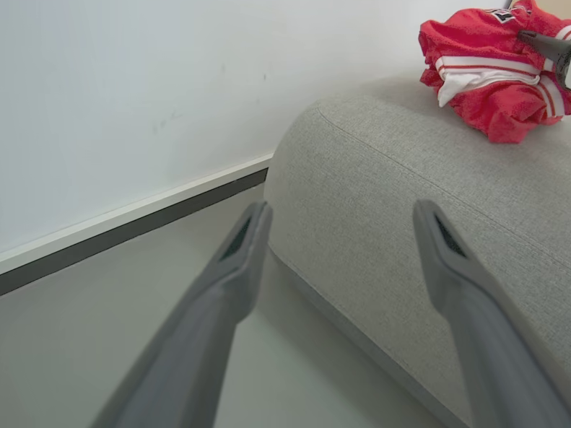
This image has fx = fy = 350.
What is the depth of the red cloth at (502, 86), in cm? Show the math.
Actual size ≈ 15.0 cm
Edges: (498, 9), (505, 142)
Size in the image = √((505 − 498)² + (142 − 9)²) = 133 px
Distance = focal length × actual size / size in the image = 350 × 15.0 / 133 = 39.5 cm
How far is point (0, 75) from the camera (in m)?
0.36
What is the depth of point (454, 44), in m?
0.39
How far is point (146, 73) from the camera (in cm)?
48.2
